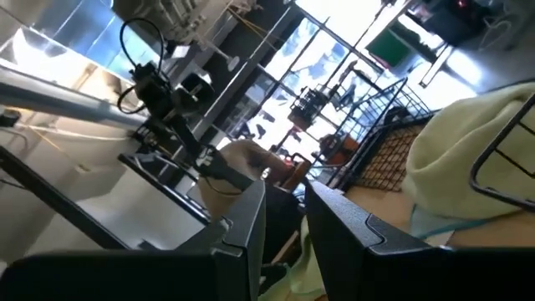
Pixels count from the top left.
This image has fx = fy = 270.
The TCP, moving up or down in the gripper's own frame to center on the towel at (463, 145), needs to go 42 millimetres down.
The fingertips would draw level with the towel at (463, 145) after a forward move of 180 millimetres.
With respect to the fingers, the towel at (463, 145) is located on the right.
